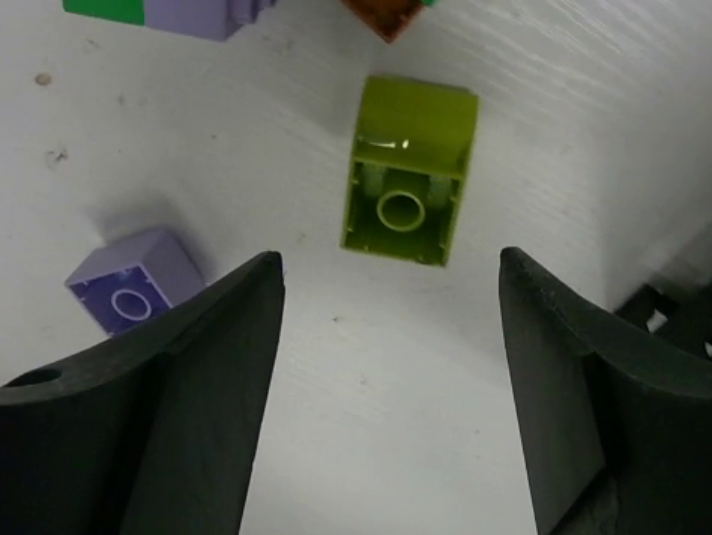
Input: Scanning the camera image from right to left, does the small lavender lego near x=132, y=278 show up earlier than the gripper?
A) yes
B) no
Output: B)
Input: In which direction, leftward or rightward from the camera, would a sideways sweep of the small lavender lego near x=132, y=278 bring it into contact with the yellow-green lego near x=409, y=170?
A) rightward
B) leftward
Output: A)
